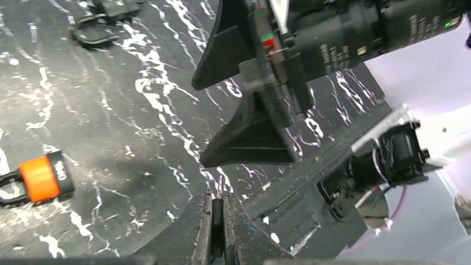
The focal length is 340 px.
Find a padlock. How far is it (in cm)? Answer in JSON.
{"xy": [43, 172], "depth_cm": 34.3}
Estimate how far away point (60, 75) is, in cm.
40.9
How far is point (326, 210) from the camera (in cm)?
55.4
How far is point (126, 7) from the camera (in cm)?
47.0
